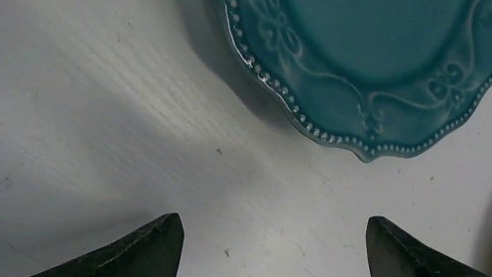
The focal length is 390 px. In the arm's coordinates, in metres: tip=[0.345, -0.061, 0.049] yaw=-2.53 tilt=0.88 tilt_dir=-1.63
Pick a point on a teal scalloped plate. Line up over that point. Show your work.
Teal scalloped plate: pixel (373, 17)
Where the gripper would land: (232, 204)
Offset right in the image ≈ 0.072 m
Offset up in the image ≈ 0.083 m
Image right, in the arm's axes = (cos(yaw), sin(yaw)) = (cos(-2.53), sin(-2.53)) = (-0.819, -0.574)
Image up, in the arm's axes = (-sin(yaw), cos(yaw)) = (0.574, -0.819)
Move = offset right * image right + offset up * image up = 0.072 * (-0.819, -0.574) + 0.083 * (0.574, -0.819) = (-0.011, -0.109) m
Target = tip + move = (0.345, -0.061) + (-0.011, -0.109) = (0.334, -0.170) m
Length of the move = sqrt((-0.011)^2 + (-0.109)^2) = 0.110 m
Already lined up (within 0.02 m)? 0.110 >= 0.02, so no
